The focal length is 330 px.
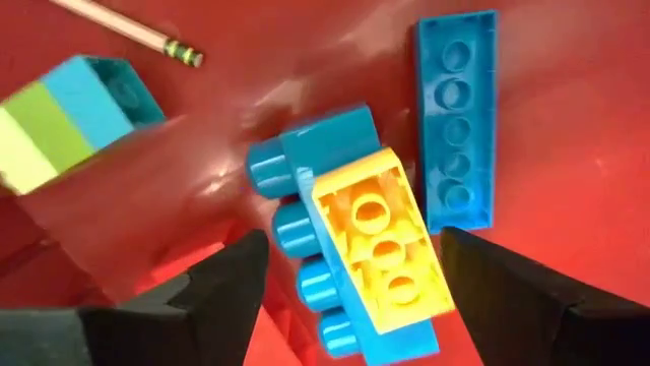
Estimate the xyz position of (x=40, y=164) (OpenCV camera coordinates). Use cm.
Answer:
(-10.7, -0.8, 12.1)

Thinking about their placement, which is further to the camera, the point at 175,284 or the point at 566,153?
the point at 566,153

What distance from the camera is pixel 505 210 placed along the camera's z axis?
0.17 meters

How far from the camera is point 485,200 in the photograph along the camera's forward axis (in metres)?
0.16

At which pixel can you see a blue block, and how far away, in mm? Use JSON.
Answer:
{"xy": [295, 229], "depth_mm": 132}

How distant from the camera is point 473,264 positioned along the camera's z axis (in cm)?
8.5

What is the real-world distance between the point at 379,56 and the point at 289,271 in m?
0.12

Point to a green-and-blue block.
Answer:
(61,116)

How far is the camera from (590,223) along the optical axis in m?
0.18

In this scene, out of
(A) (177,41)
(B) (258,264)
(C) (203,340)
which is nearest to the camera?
(C) (203,340)

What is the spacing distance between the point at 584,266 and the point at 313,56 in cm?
18.8

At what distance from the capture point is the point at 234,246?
0.290 ft

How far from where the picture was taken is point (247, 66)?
150 millimetres

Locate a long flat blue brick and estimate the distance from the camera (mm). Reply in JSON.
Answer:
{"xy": [458, 121], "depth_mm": 146}

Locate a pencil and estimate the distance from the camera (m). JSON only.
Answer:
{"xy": [133, 24], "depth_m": 0.139}

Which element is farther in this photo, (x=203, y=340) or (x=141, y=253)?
(x=141, y=253)

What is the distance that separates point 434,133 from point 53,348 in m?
0.14

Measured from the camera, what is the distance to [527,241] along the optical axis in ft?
0.59

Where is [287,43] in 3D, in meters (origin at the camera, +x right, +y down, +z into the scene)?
(-0.018, -0.064, 0.147)

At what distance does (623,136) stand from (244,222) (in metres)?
0.20

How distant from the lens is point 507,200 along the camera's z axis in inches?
6.80

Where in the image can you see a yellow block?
(381, 239)
